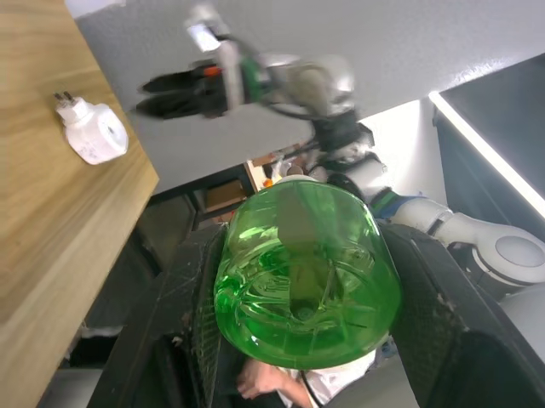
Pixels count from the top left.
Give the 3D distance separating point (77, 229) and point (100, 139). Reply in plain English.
In the real scene, point (77, 229) and point (100, 139) are separated by 10.7 centimeters, point to point.
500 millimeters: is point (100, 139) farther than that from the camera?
No
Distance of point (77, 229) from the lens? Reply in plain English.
From the viewpoint of this photo, point (77, 229) is 33.8 centimeters away.
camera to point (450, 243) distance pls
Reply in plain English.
Point (450, 243) lies at roughly 31.4 centimeters from the camera.
